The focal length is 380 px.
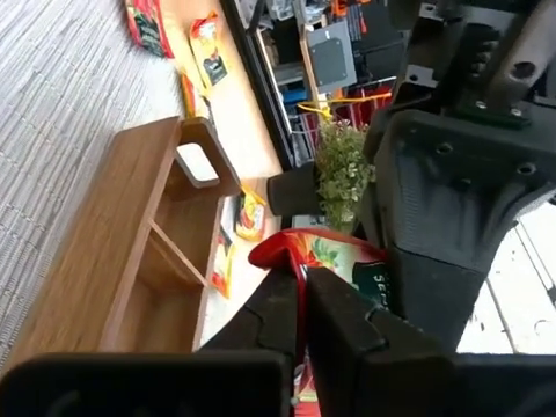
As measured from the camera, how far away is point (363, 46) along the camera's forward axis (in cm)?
363.2

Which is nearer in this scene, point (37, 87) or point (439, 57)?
point (439, 57)

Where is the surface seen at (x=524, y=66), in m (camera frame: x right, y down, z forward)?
(0.074, -0.043, 0.116)

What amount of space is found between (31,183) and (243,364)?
18.8cm

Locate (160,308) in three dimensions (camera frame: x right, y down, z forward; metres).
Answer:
(-0.072, 0.062, 0.228)

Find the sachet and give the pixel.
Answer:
(323, 251)

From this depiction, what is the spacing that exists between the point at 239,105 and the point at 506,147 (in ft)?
1.437

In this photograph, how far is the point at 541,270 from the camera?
3.272 metres

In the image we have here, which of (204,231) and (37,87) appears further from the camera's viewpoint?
(204,231)

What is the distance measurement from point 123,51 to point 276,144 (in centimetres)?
43.0

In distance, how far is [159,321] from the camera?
222mm

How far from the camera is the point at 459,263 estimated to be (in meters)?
0.124

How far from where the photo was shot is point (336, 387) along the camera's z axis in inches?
2.84

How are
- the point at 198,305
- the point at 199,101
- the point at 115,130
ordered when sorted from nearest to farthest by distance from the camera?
the point at 198,305
the point at 115,130
the point at 199,101

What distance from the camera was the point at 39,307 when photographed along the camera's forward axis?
0.172 metres

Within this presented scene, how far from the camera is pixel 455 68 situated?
0.134 m

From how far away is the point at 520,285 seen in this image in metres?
3.438

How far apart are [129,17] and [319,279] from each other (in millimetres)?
276
